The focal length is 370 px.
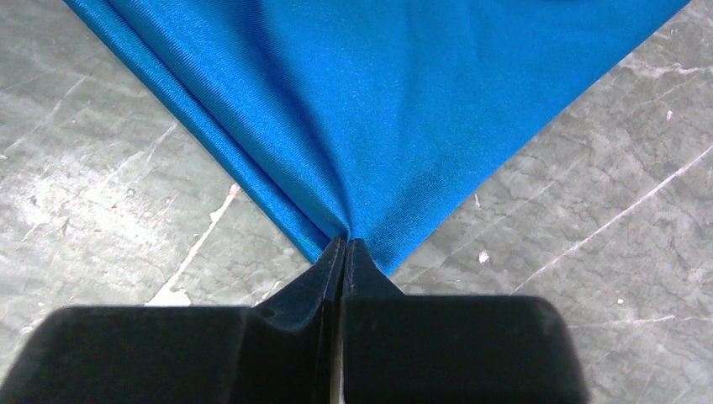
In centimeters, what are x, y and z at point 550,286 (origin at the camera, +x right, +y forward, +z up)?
(10.2, 19.7, -4.7)

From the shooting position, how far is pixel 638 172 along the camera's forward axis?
0.20 m

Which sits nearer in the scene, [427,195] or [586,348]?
[427,195]

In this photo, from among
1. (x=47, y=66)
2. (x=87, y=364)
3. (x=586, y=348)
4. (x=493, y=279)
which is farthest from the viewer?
(x=586, y=348)

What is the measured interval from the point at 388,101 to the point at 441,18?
0.139 ft

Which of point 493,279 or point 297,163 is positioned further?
point 493,279

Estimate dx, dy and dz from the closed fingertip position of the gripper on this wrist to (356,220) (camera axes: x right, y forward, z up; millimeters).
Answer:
(3, 5, 10)

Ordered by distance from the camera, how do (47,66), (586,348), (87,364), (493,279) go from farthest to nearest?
1. (586,348)
2. (493,279)
3. (47,66)
4. (87,364)

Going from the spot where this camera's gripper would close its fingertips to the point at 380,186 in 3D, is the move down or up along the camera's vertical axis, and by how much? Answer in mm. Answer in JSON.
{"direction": "up", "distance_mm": 25}

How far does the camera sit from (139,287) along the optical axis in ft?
0.48

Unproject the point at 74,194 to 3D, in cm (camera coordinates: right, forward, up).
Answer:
(-10.9, 13.6, 0.2)

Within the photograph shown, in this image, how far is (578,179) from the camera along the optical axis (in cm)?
19.0

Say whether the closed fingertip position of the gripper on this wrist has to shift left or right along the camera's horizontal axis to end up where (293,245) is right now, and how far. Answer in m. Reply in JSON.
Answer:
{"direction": "left", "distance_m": 0.025}

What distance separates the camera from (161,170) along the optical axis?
0.14 metres

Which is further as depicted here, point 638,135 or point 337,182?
point 638,135

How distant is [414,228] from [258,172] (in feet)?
0.23

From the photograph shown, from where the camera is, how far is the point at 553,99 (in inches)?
6.91

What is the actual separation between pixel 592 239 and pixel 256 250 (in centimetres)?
17.7

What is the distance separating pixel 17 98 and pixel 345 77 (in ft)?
0.39

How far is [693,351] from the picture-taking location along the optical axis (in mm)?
234

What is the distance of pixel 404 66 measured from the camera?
15.4cm

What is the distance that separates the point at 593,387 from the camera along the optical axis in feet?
0.71

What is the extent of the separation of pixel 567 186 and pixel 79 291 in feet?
0.75

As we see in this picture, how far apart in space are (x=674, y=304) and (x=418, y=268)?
6.90 inches

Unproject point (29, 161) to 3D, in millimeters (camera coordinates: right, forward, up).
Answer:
(-121, 131, 14)

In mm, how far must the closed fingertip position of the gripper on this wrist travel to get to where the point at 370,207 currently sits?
20

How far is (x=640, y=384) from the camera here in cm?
22.7
